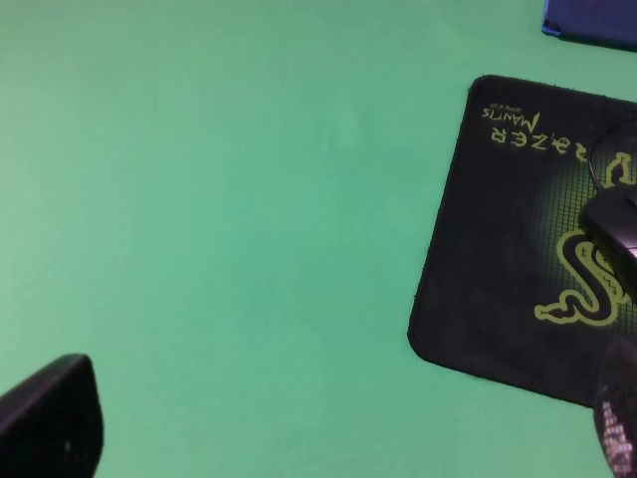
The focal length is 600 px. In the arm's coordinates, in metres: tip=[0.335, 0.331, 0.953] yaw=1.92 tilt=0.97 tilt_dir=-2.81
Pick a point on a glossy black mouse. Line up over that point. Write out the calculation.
Glossy black mouse: at (609, 214)
Where the gripper would land: below the image
Error right in the image ~ 0.193 m
Error up in the image ~ 0.191 m
Image right, in the arm's axes = (cos(yaw), sin(yaw)) = (cos(1.92), sin(1.92)) = (-0.342, 0.940)
Image up, in the arm's axes = (-sin(yaw), cos(yaw)) = (-0.940, -0.342)
Move = error right * image right + error up * image up = 0.193 * (-0.342, 0.940) + 0.191 * (-0.940, -0.342) = (-0.246, 0.116) m
New position = tip + move = (0.335, 0.331) + (-0.246, 0.116) = (0.089, 0.447) m
Length of the move = sqrt((-0.246)**2 + 0.116**2) = 0.272 m
Lined up already (within 0.02 m)? 0.272 >= 0.02, so no
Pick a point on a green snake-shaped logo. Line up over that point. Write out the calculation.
Green snake-shaped logo: at (595, 308)
Where the gripper would land: below the image
Error right in the image ~ 0.170 m
Error up in the image ~ 0.125 m
Image right, in the arm's axes = (cos(yaw), sin(yaw)) = (cos(1.92), sin(1.92)) = (-0.342, 0.940)
Image up, in the arm's axes = (-sin(yaw), cos(yaw)) = (-0.940, -0.342)
Move = error right * image right + error up * image up = 0.170 * (-0.342, 0.940) + 0.125 * (-0.940, -0.342) = (-0.176, 0.117) m
New position = tip + move = (0.335, 0.331) + (-0.176, 0.117) = (0.159, 0.448) m
Length of the move = sqrt((-0.176)**2 + 0.117**2) = 0.211 m
Lined up already (within 0.02 m)? 0.211 >= 0.02, so no
